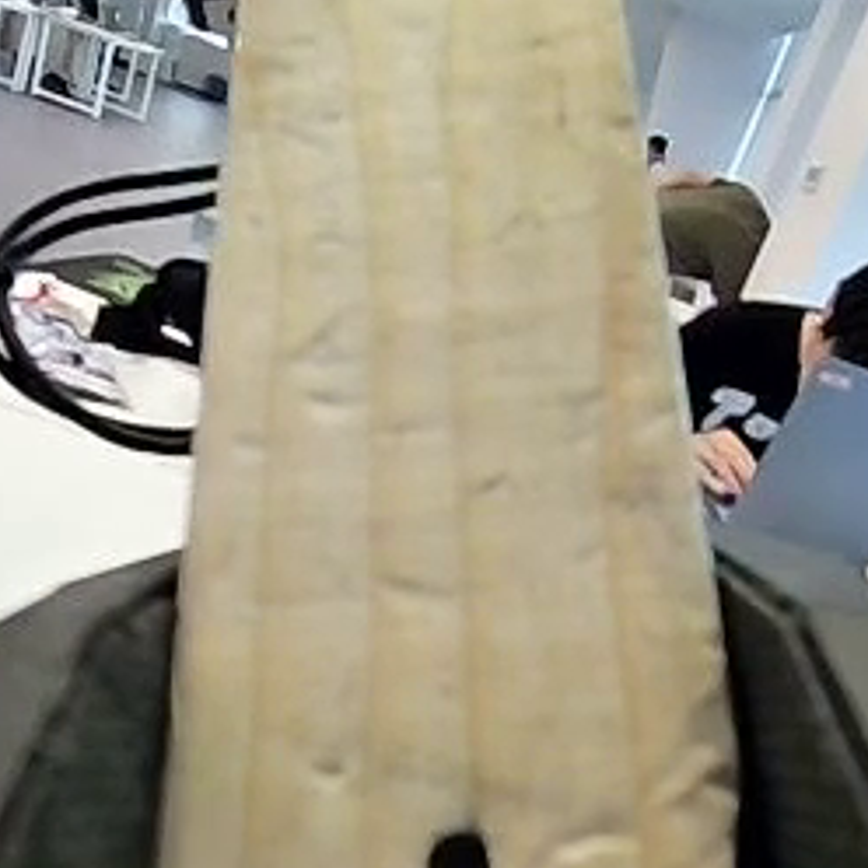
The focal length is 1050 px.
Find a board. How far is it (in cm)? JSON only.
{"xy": [453, 754], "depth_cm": 7.3}
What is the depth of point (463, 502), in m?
0.080
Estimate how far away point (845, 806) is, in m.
0.060
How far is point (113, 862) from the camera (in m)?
0.068
